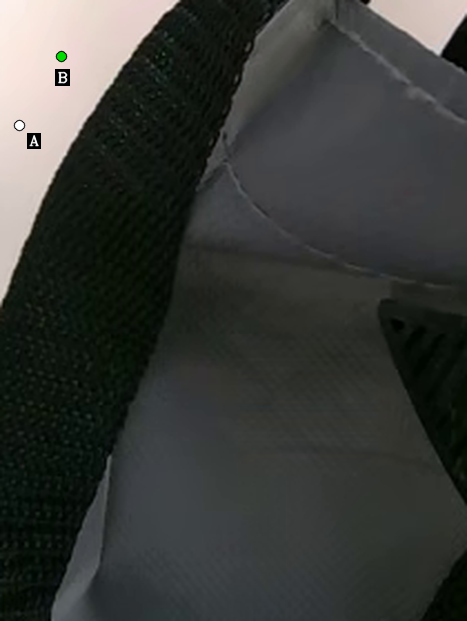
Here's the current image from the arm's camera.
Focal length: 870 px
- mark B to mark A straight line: 4.9 cm
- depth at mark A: 51.0 cm
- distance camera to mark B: 51.6 cm
